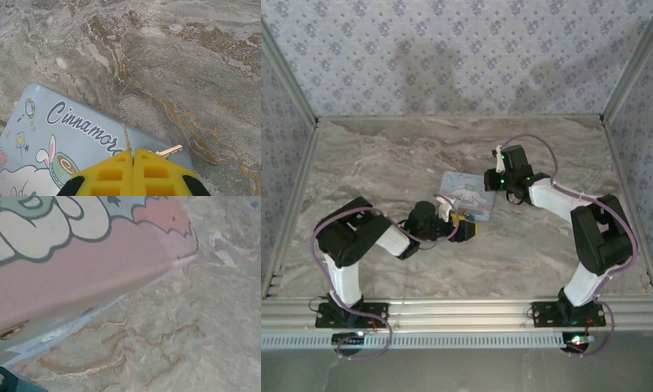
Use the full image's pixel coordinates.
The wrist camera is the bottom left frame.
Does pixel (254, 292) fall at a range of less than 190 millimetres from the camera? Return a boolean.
false
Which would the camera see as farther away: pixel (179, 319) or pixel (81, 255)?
pixel (179, 319)
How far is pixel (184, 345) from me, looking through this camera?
around 231 millimetres
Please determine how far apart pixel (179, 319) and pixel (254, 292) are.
around 159 millimetres
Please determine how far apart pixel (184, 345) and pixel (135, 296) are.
around 46 millimetres
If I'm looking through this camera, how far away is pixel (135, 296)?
around 218 millimetres
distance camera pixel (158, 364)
around 201 millimetres
